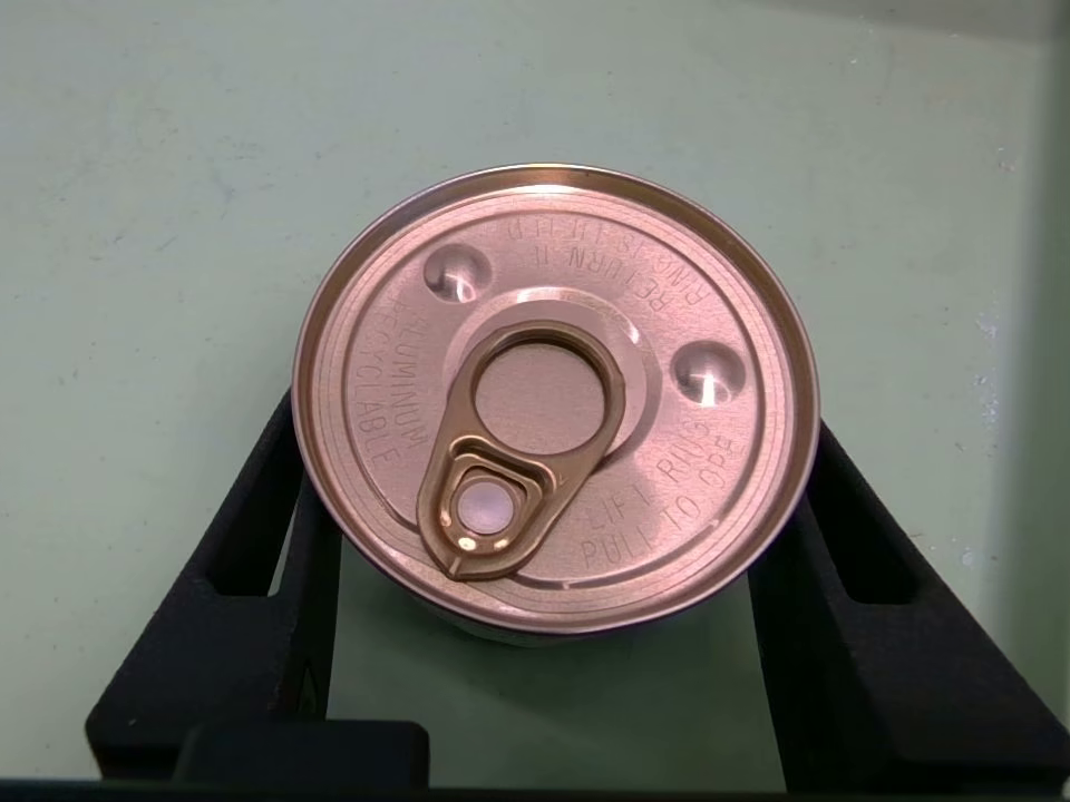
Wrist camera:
Query: What is the distance between the camera and the can near (554, 397)? Answer in mm.
Result: 94
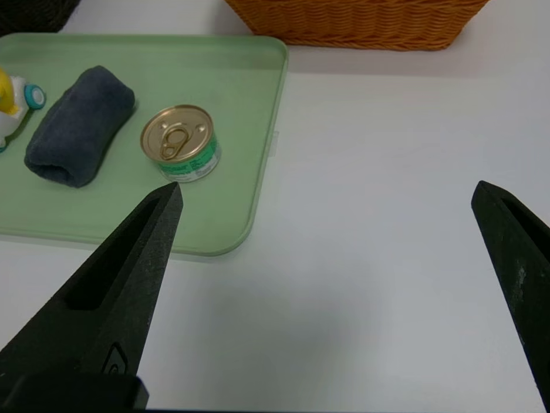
Query: What is the distance between the camera and the can near (181, 142)? Answer in mm.
Result: 328
